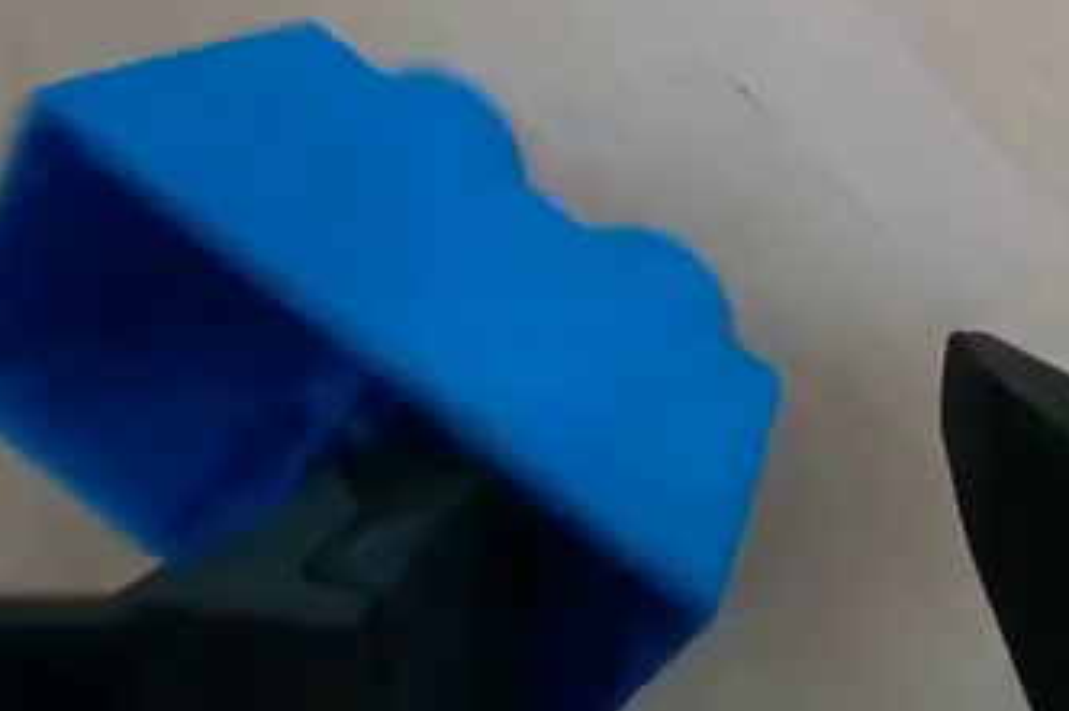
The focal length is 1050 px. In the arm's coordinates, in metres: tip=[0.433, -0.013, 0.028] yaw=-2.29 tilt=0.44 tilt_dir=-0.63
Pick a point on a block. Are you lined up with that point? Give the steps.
Block: pixel (362, 320)
Going straight down, the gripper lands at: (751, 367)
Gap right in the picture ≈ -0.033 m
Gap up in the picture ≈ 0.007 m
Picture right, in the arm's axes = (cos(yaw), sin(yaw)) = (cos(-2.29), sin(-2.29)) = (-0.659, -0.752)
Picture up, in the arm's axes = (-sin(yaw), cos(yaw)) = (0.752, -0.659)
Move = gap right × picture right + gap up × picture up = -0.033 × (-0.659, -0.752) + 0.007 × (0.752, -0.659) = (0.027, 0.020) m
New position = tip + move = (0.433, -0.013) + (0.027, 0.020) = (0.460, 0.007) m
Distance to move = √(0.027² + 0.020²) = 0.034 m
Lined up (within 0.02 m)? 0.034 ≥ 0.02, so no
